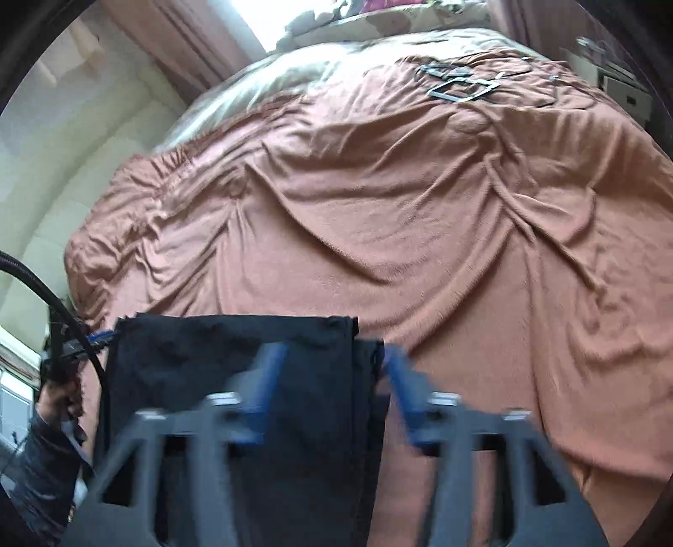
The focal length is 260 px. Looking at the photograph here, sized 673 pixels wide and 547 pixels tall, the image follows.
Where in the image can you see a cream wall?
[63, 168]

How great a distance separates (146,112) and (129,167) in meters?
0.621

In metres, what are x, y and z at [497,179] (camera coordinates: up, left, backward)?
(0.112, -0.174, -0.232)

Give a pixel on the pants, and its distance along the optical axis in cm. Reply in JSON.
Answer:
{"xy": [210, 358], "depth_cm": 22.0}

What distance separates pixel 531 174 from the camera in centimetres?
21.8

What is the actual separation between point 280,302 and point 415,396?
21.2 cm

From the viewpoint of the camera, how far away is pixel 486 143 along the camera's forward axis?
25.0 cm

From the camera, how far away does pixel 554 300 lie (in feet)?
0.527

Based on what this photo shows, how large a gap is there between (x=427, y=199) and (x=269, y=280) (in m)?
0.196

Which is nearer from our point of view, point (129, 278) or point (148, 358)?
point (148, 358)

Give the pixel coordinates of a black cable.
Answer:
[63, 311]

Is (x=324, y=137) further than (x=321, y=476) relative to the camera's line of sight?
Yes

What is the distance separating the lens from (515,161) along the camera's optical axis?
231 mm

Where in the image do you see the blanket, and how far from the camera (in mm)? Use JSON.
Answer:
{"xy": [420, 252], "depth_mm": 237}

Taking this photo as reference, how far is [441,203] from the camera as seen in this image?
0.841 ft

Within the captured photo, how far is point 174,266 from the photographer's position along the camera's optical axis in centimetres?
43.5

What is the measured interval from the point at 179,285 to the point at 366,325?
0.323 metres

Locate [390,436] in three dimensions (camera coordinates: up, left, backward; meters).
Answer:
(-0.111, -0.041, -0.170)

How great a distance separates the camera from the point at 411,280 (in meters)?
0.227

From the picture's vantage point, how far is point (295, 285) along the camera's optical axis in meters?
0.279

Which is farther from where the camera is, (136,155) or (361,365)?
(136,155)
